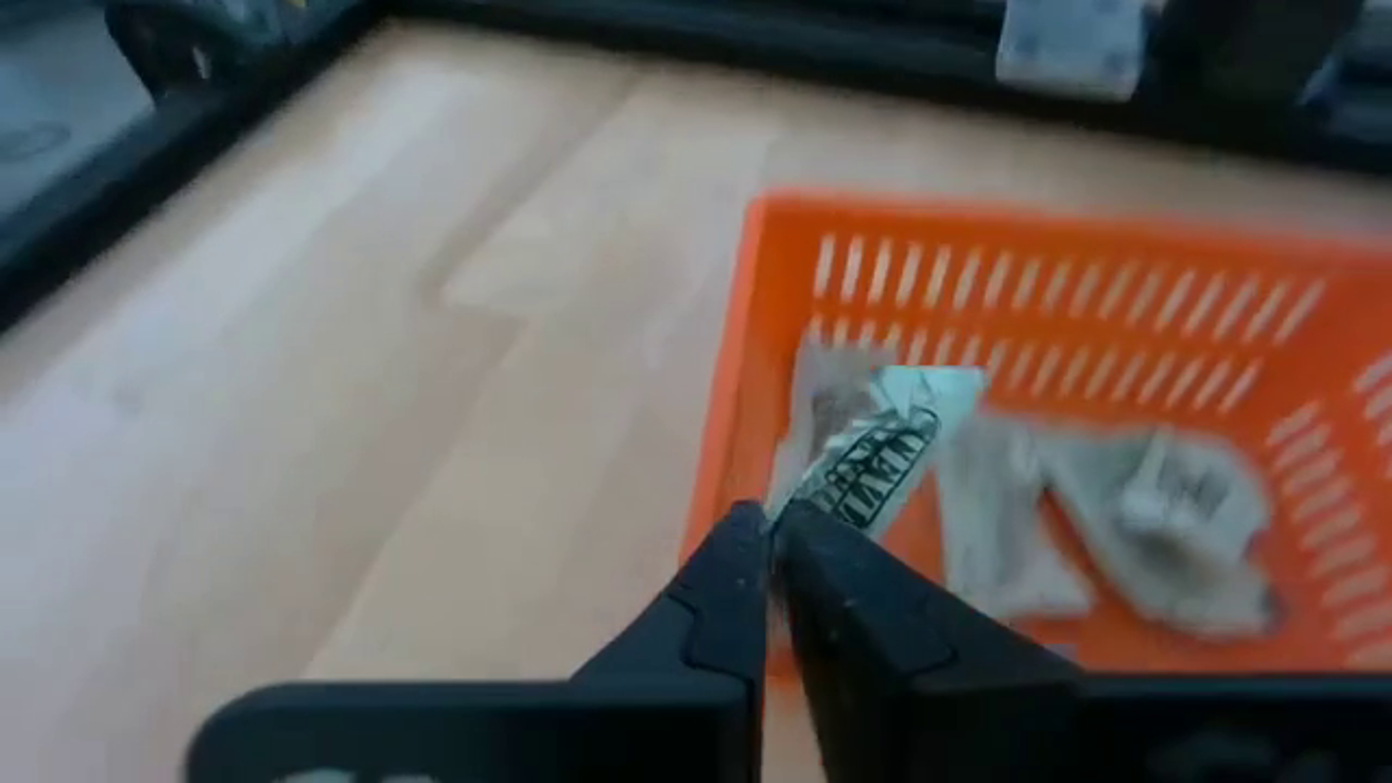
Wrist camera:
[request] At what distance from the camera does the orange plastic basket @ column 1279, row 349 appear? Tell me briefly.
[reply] Roughly 16.6 centimeters from the viewpoint.
